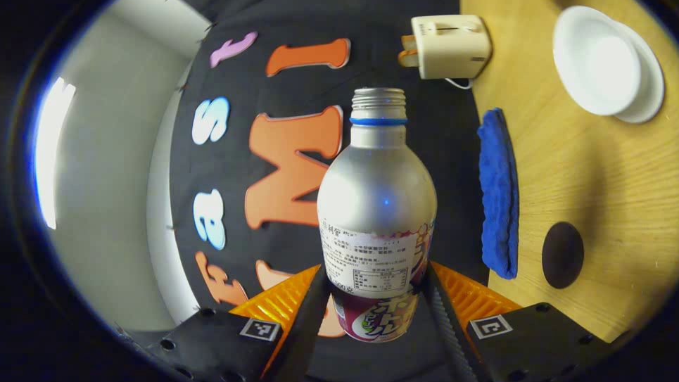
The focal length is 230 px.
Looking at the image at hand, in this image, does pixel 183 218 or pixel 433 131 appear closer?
pixel 433 131

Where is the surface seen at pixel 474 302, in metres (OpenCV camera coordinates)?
(0.063, 0.065, 0.083)

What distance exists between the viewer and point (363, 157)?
9.6 centimetres

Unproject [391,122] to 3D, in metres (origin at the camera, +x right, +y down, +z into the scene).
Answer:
(0.022, -0.033, 0.090)

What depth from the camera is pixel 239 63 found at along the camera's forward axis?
2.145 feet

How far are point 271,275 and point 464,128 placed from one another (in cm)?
67.3

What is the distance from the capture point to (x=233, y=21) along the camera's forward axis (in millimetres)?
633

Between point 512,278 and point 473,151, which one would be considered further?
point 473,151

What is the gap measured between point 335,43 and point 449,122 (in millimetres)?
438

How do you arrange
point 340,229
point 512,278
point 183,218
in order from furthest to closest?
point 183,218 → point 512,278 → point 340,229

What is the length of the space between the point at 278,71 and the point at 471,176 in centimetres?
66.3

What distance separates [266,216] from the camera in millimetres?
597

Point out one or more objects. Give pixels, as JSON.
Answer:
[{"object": "silver water bottle", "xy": [377, 195]}]

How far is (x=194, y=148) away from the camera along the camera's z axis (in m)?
0.72

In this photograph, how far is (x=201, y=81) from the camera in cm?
71.6

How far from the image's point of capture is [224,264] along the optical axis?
0.65 meters

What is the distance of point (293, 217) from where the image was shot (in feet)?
1.86

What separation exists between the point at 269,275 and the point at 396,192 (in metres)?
0.60
